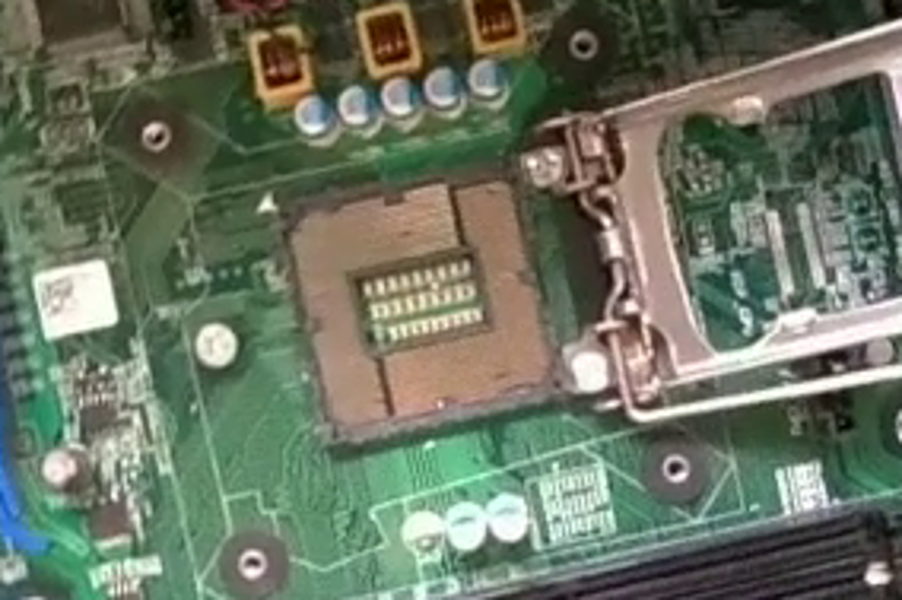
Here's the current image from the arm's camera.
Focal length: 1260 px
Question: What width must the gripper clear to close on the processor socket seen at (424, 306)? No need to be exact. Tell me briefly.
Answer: Around 0.04 metres, I'd say.

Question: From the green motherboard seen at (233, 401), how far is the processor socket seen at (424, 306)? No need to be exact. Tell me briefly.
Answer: ~0.04 metres

